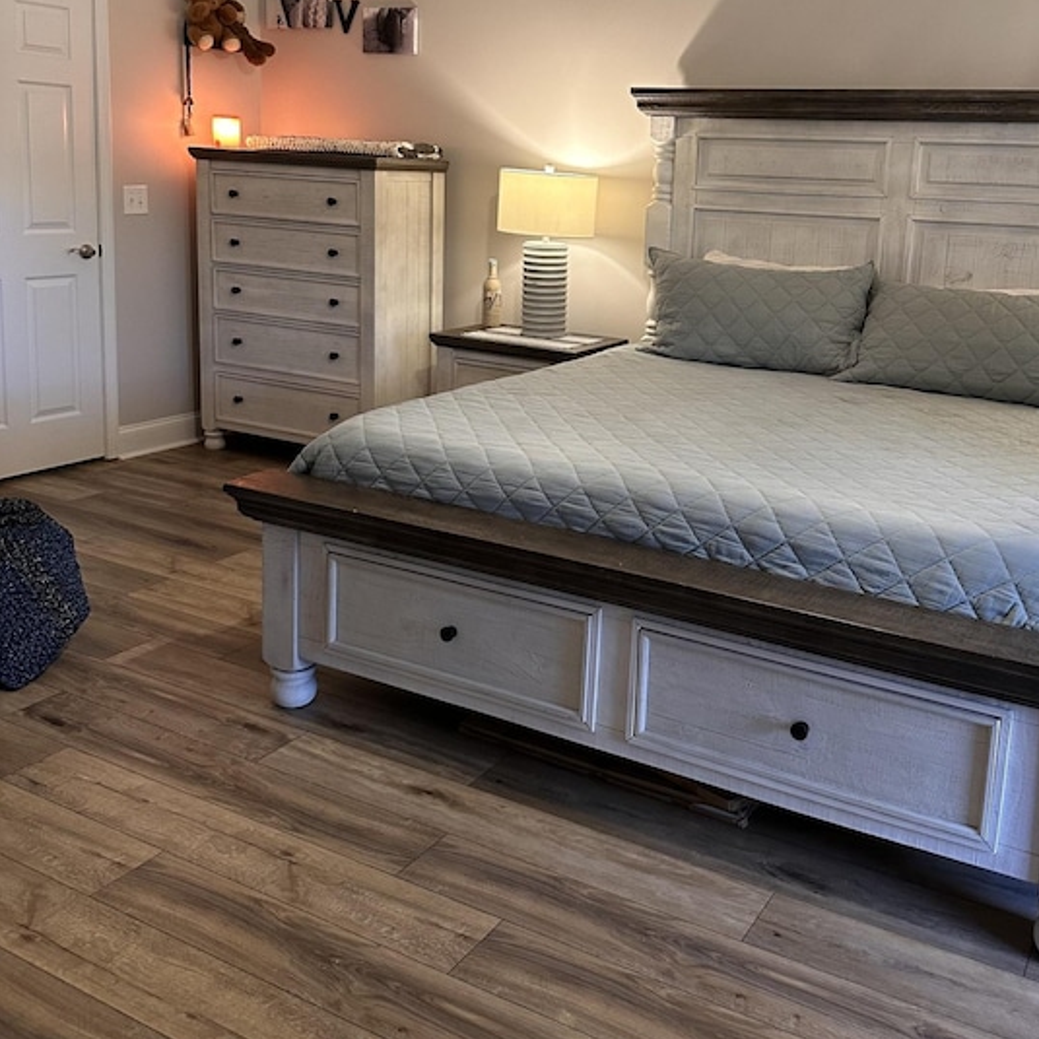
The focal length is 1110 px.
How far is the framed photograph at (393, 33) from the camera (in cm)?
480.1
